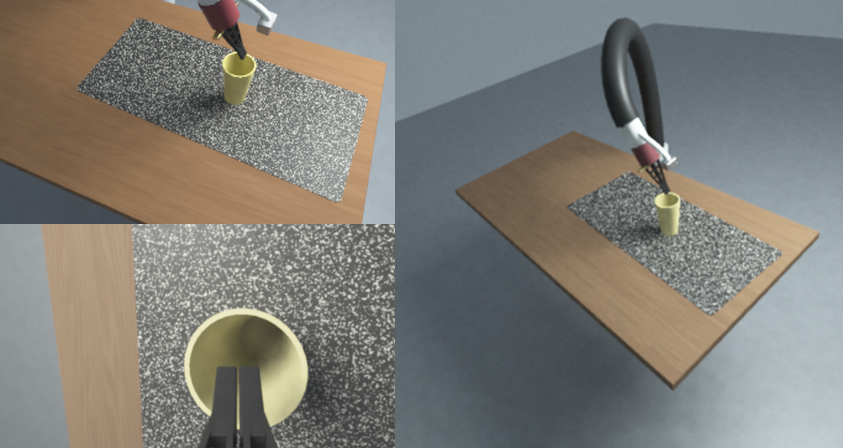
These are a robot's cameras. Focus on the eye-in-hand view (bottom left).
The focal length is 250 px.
What's the range from the camera to the cup at (248,351) (millimeters)? Just the number.

251

What's the range from the camera to pixel (197,442) (millimeters)? Just the number.

293

What's the range from the camera to pixel (45,376) (millimeters)? Just the number.

1407

What's the range from the camera to pixel (118,437) (millimeters)? Just the number.

331

